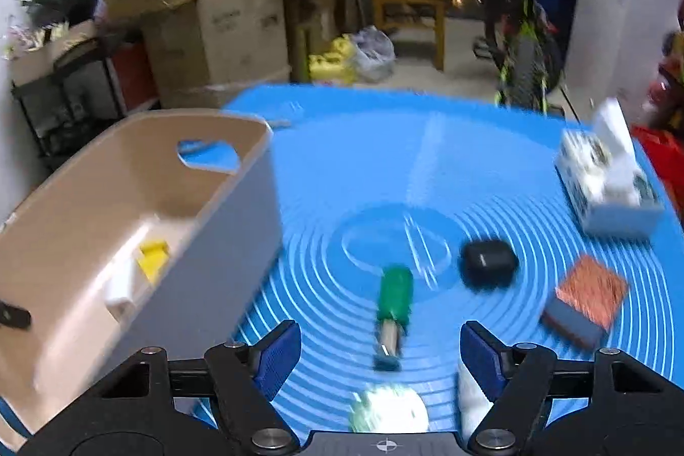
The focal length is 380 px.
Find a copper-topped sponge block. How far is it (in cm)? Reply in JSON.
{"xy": [586, 299], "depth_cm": 25.9}
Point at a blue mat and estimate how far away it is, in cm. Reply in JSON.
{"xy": [490, 159], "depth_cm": 45.3}
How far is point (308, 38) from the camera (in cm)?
136.0
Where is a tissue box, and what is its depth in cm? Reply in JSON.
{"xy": [605, 184], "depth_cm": 33.0}
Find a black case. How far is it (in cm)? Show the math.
Position in the image: (488, 263)
Edge pixels: (458, 265), (519, 262)
Size in the image = √((519 - 458)² + (265 - 262)²) = 61 px
True size ≈ 5.2 cm
Distance = focal length × true size / size in the image = 380 × 5.2 / 61 = 32.4 cm
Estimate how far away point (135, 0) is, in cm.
62.8
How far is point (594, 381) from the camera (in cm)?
7.3
